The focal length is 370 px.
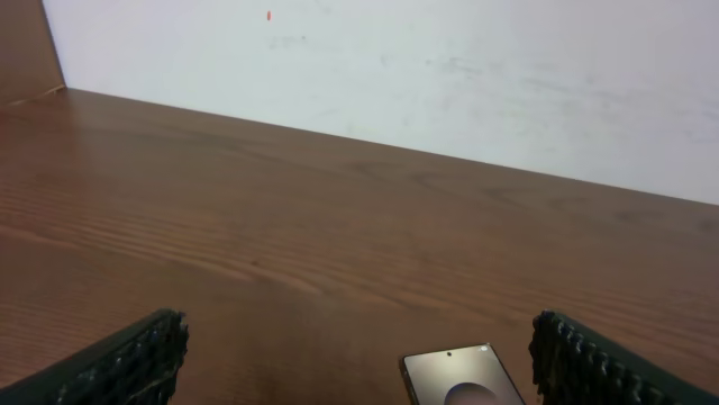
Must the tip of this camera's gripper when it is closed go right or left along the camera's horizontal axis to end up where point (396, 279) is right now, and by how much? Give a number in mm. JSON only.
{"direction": "right", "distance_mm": 33}

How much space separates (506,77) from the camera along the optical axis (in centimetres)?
55.1

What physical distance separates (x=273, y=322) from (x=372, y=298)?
88 millimetres

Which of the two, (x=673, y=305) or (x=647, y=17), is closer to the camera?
(x=673, y=305)

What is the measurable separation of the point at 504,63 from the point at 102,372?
0.59 meters

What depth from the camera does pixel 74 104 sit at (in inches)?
22.77

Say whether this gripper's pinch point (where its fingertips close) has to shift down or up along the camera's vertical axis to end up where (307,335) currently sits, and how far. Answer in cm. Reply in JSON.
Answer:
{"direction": "down", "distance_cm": 6.9}

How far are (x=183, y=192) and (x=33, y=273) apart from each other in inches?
6.16

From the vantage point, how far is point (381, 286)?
1.119 feet

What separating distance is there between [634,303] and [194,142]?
0.58m

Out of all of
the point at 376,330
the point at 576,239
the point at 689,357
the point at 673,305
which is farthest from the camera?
the point at 576,239

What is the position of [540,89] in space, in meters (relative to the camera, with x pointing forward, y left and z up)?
(0.555, -0.273, 0.173)

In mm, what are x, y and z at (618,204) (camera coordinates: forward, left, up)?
(563, -399, -2)

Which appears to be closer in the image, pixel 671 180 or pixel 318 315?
pixel 318 315

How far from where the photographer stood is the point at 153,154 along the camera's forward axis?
0.48m

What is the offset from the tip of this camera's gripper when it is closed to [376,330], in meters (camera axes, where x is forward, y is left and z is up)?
(0.203, -0.013, -0.070)

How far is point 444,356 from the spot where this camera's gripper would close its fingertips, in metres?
0.21

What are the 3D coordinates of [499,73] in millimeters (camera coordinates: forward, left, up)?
(549, -207, 195)

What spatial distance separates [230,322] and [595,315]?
334 mm

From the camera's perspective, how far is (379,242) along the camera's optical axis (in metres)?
0.40

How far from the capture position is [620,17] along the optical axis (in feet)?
1.64

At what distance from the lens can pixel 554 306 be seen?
35.0 cm

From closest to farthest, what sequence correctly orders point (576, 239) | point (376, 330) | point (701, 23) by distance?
point (376, 330) < point (576, 239) < point (701, 23)

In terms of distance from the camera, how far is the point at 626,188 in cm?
62.4

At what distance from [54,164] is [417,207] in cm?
44.1

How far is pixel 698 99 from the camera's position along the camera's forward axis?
1.779ft

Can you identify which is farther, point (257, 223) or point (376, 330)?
point (257, 223)
